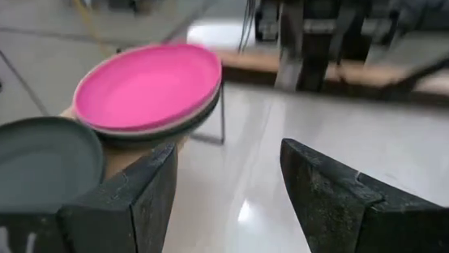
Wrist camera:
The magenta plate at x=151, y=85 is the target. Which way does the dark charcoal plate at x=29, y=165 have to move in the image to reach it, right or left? right
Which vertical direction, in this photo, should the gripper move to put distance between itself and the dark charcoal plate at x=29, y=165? up
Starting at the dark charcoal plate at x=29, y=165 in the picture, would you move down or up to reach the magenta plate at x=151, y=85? up
